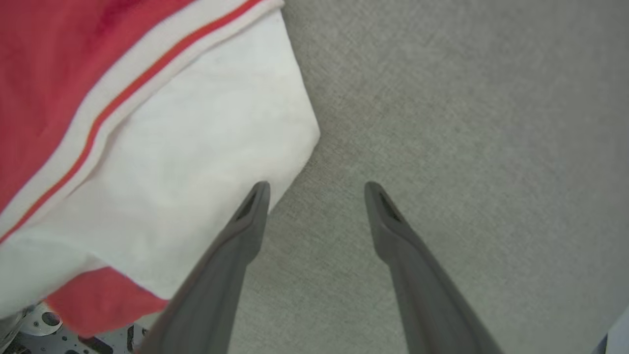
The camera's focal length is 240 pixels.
Operator: does point <358, 131> exceed 170 millimeters in distance from the camera
a) No
b) Yes
Robot: a) No
Operator: depth check: point <334, 275> vs point <237, 70>, which is farther
a) point <237, 70>
b) point <334, 275>
Robot: b) point <334, 275>
Operator: closer to camera: point <513, 208> or point <103, 73>?
a) point <513, 208>
b) point <103, 73>
Robot: b) point <103, 73>
Operator: How far is point <103, 73> located from point <513, 208>?
a) 338 millimeters
b) 240 millimeters
c) 476 millimeters
Robot: b) 240 millimeters
Operator: Camera distance of point <103, 251>?
a) 223 millimeters
b) 111 millimeters
Robot: b) 111 millimeters
Operator: Estimate the camera's range to point <358, 225>.
a) 45 millimeters
b) 26 millimeters
c) 140 millimeters
d) 79 millimeters
Robot: c) 140 millimeters
Operator: Please estimate how far point <358, 131> lies from point <237, 70>.
a) 37 millimeters
b) 126 millimeters
c) 68 millimeters
Robot: c) 68 millimeters
Operator: Any idea how far point <358, 225> is from point <334, 275>?
a) 56 millimeters
b) 34 millimeters
Robot: b) 34 millimeters
